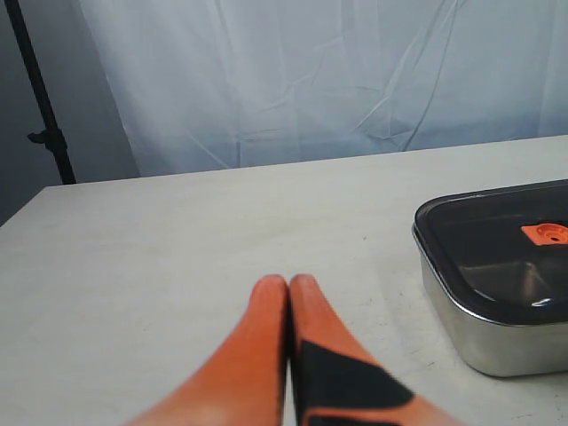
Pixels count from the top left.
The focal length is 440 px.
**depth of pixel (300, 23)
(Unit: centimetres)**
I'd estimate 66.1 cm.

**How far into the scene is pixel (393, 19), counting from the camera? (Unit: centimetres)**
Around 65.0 cm.

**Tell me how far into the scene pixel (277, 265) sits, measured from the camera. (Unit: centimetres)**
It's 45.9 cm away.

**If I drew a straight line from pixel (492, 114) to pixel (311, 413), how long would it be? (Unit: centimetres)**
Roughly 74.2 cm in a straight line.

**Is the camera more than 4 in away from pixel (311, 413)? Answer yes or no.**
no

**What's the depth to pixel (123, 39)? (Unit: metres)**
0.692 m or so.

